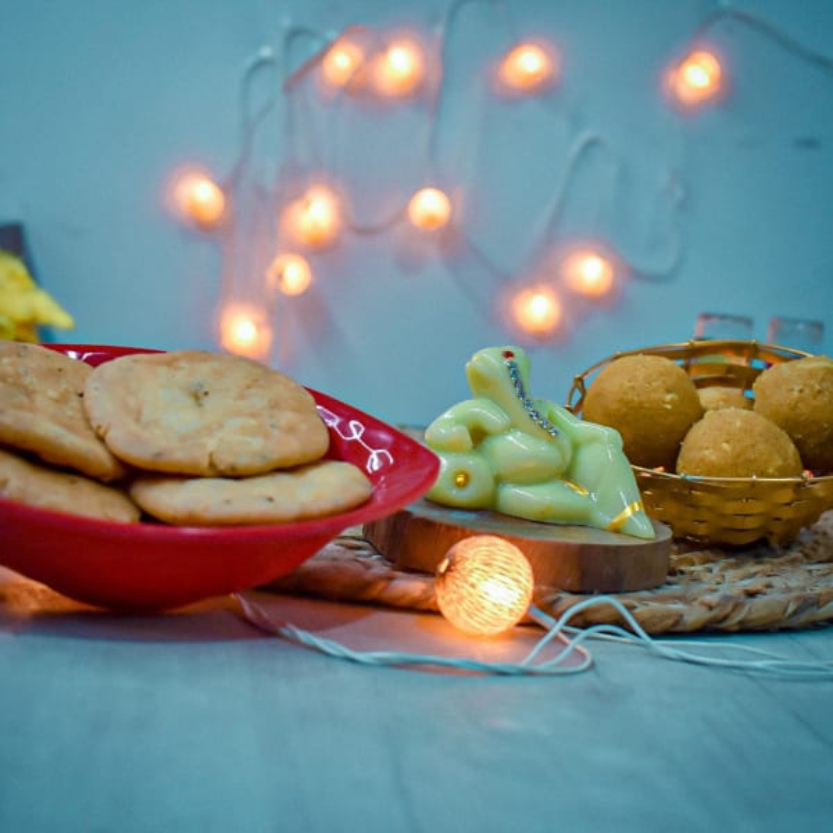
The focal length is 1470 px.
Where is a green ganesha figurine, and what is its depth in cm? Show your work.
Position in the image: (531, 456)
Endpoints: (450, 408), (653, 525)
Apparent size = √((653 − 450)² + (525 − 408)²) = 234 px
Actual size ≈ 9.1 cm
Distance from the camera = focal length × actual size ÷ apparent size = 1470 × 9.1 ÷ 234 = 57.2 cm
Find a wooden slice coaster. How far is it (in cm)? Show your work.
Position in the image: (535, 542)
Endpoints: (365, 525), (665, 567)
Apparent size = √((665 − 365)² + (567 − 525)²) = 303 px
Actual size ≈ 11.3 cm
Distance from the camera = focal length × actual size ÷ apparent size = 1470 × 11.3 ÷ 303 = 54.8 cm
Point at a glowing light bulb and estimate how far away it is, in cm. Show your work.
Position in the image: (483, 585)
Endpoints: (478, 635), (489, 535)
Apparent size = √((489 − 478)² + (635 − 535)²) = 101 px
Actual size ≈ 3.4 cm
Distance from the camera = focal length × actual size ÷ apparent size = 1470 × 3.4 ÷ 101 = 49.5 cm
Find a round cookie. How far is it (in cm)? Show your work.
Position in the image: (203, 414)
Endpoints: (83, 400), (328, 433)
Apparent size = √((328 − 83)² + (433 − 400)²) = 247 px
Actual size ≈ 8.2 cm
Distance from the camera = focal length × actual size ÷ apparent size = 1470 × 8.2 ÷ 247 = 48.8 cm
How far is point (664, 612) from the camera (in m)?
0.529
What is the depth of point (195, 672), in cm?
45.3
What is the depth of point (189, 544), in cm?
44.7
